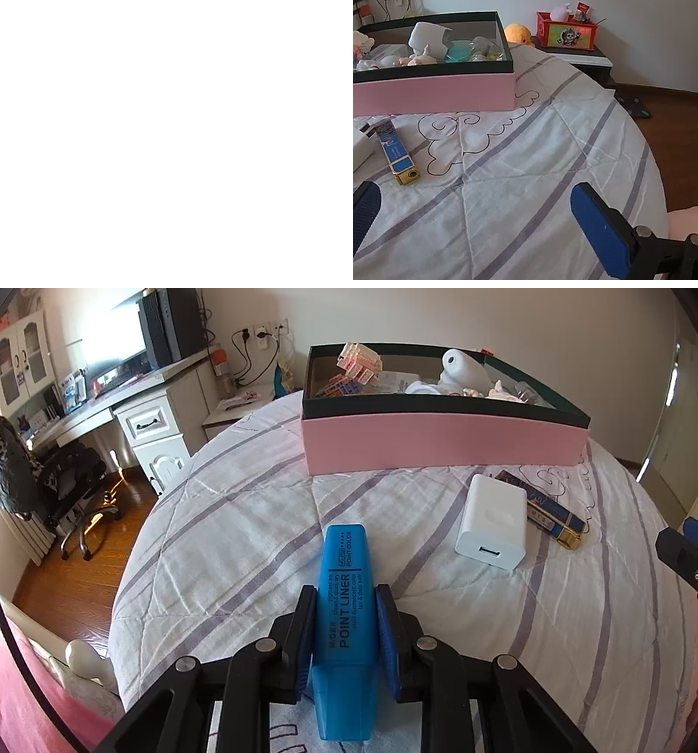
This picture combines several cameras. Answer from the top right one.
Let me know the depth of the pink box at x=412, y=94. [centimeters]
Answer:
Roughly 21.4 cm.
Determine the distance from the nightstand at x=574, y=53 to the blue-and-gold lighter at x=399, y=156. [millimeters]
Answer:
Roughly 1175 mm.
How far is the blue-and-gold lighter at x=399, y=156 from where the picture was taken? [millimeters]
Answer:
Roughly 169 mm.
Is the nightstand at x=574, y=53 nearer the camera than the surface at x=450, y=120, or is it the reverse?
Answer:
The surface at x=450, y=120.
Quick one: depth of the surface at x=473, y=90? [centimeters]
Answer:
Roughly 22.3 cm.
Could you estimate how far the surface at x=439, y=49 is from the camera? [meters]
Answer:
Roughly 0.264 m.
